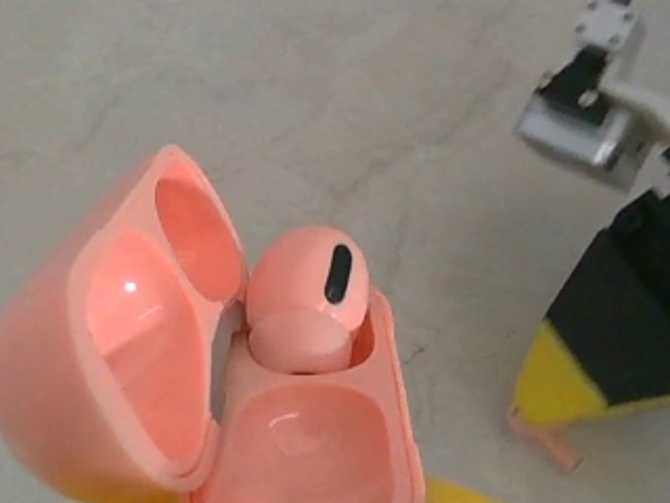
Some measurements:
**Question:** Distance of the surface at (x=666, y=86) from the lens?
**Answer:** 478 mm.

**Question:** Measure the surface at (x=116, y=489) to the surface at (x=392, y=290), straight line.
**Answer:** 273 mm.

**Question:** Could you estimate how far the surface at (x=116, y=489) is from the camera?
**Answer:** 69 mm.

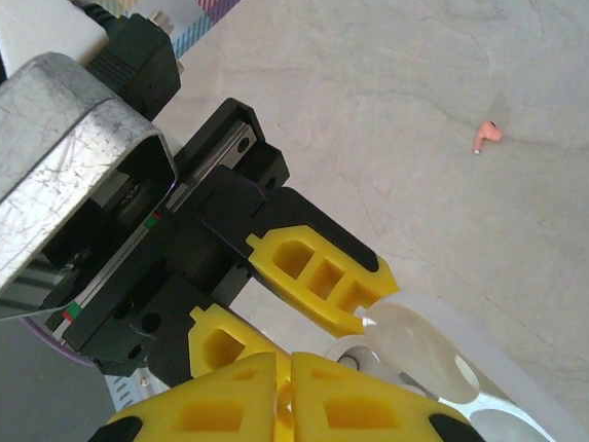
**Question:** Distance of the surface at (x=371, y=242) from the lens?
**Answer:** 413 mm.

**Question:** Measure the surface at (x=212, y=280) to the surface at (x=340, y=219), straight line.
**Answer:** 300 mm.

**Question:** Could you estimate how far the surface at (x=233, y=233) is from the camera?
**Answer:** 118 mm.

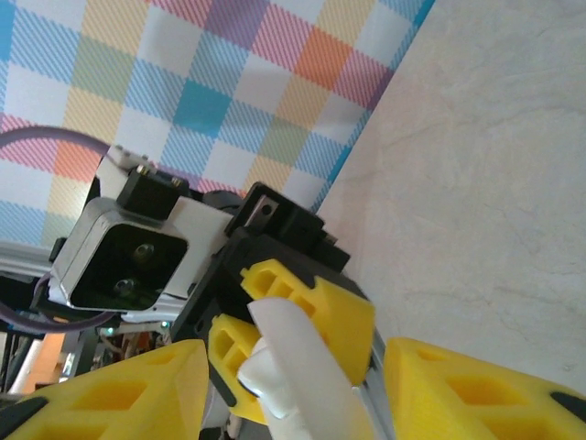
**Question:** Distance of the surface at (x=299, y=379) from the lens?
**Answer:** 95 mm.

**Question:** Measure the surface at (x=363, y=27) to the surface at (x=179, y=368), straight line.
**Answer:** 725 mm.

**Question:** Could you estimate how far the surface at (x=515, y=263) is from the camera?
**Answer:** 367 mm.

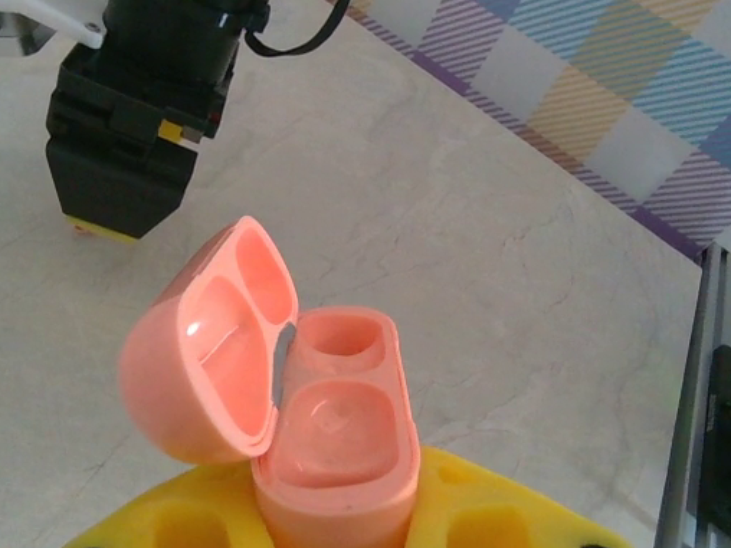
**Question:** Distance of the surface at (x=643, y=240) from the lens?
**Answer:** 615 mm.

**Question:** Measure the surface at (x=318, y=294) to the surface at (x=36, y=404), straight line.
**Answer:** 174 mm.

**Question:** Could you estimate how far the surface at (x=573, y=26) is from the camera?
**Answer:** 660 mm.

